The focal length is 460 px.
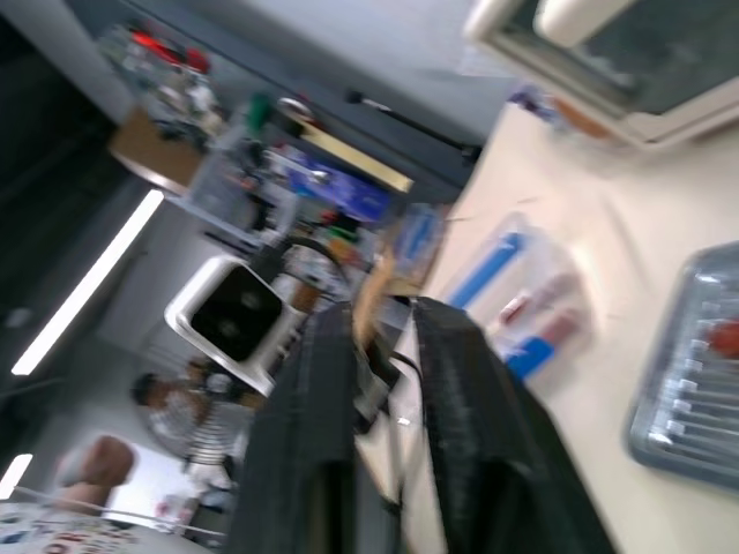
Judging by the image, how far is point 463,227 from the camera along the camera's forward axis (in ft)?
2.529

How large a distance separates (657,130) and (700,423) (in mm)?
237

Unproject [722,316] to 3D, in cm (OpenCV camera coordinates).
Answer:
(20.6, 2.3, 25.8)

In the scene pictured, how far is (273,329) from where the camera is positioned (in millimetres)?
243

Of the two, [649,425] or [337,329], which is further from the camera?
[649,425]

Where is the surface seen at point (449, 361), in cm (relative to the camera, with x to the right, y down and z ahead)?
(1.4, 1.3, 7.2)

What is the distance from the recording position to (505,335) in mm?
410

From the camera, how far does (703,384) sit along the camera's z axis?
0.801 feet

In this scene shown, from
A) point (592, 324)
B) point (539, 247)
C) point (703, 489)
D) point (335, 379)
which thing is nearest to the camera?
point (335, 379)

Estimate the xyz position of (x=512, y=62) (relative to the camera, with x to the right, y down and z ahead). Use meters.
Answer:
(0.111, -0.160, 0.336)

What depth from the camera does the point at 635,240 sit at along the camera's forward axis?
1.203 feet

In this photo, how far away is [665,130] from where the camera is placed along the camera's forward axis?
356 millimetres

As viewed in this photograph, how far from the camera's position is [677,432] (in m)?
0.238

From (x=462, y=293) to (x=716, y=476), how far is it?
0.308 m

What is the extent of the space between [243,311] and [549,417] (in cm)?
19.2

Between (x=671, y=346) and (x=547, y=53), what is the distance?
0.227m

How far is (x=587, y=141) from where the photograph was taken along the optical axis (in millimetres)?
512

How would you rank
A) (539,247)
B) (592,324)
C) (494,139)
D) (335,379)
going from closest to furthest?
(335,379) < (592,324) < (539,247) < (494,139)

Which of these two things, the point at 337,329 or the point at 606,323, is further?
the point at 606,323

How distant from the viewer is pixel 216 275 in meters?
0.237

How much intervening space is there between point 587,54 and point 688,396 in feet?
0.803

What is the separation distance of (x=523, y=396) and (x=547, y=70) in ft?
1.108

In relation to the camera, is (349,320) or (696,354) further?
(696,354)
